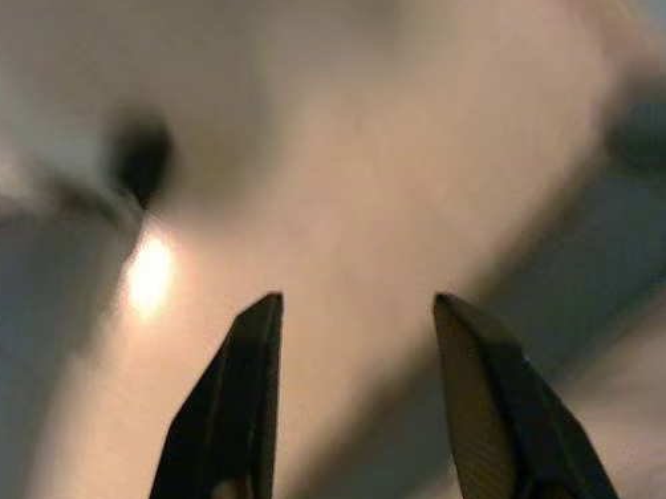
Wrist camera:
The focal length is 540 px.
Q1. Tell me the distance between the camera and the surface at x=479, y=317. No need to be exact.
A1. Depth: 0.10 m.

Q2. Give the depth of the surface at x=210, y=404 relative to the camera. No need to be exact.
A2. That's 0.08 m.

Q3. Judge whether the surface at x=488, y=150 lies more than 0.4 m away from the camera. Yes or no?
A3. Yes

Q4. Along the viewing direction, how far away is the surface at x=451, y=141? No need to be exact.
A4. Close to 0.71 m.

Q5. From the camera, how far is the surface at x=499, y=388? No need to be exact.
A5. Its depth is about 0.08 m.

